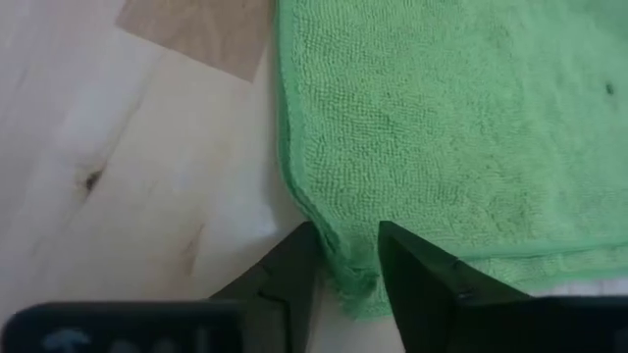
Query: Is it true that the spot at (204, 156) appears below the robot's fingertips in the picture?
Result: No
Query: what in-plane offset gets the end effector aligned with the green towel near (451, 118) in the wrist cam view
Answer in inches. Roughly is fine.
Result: right: 2 and up: 1
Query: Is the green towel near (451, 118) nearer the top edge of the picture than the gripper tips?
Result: Yes
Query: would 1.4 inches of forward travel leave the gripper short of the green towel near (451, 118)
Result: Yes
